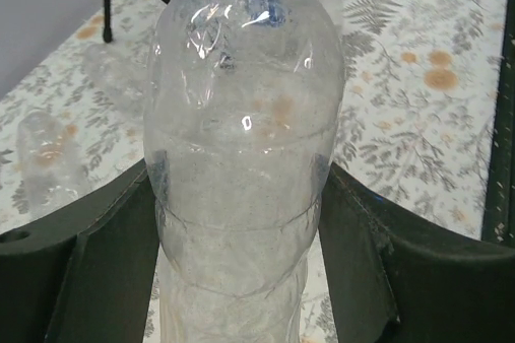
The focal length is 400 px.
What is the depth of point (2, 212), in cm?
49.1
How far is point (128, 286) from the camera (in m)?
0.10
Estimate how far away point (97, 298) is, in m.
0.08
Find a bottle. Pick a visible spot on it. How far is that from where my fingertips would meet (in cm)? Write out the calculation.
Where the fingertips would meet: pixel (241, 164), depth: about 14.9 cm
Bottle: pixel (55, 181), depth: about 50.4 cm
Forward = object depth - fingertip depth = 50.4 - 14.9 = 35.5 cm
Right of the fingertips: about -24.0 cm
Down from the fingertips: about 6.5 cm
Distance = sqrt(forward^2 + right^2 + down^2) = sqrt(35.5^2 + (-24.0)^2 + 6.5^2) = 43.3 cm
